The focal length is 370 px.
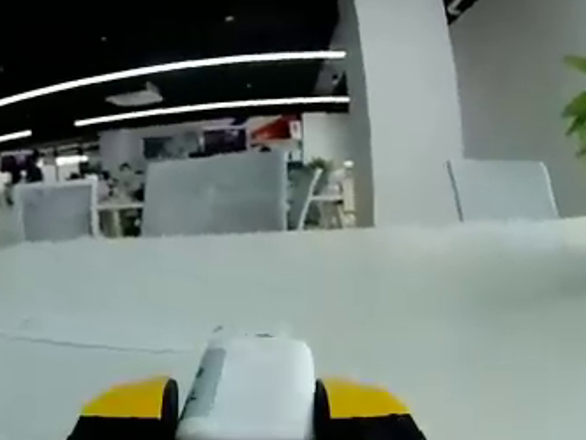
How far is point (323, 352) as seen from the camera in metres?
0.285

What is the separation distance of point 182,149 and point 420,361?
4502mm

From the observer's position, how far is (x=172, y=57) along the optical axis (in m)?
3.980

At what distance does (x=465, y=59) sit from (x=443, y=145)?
34.24 inches

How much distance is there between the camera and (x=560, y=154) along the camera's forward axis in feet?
5.723

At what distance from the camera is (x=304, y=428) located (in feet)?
0.286

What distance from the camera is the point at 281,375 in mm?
105

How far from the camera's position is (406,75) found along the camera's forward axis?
2446 mm

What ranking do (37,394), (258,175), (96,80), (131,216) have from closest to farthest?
(37,394), (258,175), (131,216), (96,80)

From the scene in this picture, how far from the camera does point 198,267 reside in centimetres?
57.7

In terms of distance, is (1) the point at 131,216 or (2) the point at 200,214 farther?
(1) the point at 131,216

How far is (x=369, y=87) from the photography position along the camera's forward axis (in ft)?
8.072

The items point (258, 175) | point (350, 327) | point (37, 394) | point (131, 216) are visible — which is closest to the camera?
point (37, 394)

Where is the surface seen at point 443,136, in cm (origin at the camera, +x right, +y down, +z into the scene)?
(109.6, -58.7, 250.1)

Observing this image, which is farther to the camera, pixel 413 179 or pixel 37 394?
pixel 413 179

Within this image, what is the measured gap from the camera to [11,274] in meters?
0.503

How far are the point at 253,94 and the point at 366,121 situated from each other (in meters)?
2.222

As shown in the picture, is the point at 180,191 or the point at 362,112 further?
the point at 362,112

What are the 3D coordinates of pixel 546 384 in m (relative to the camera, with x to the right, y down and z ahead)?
(0.180, 0.111, 0.198)

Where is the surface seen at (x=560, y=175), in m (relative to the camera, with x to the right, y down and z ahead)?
(1.566, -0.251, 1.761)

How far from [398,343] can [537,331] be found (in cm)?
13.9

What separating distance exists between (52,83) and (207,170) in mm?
4144

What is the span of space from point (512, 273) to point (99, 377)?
20.35 inches
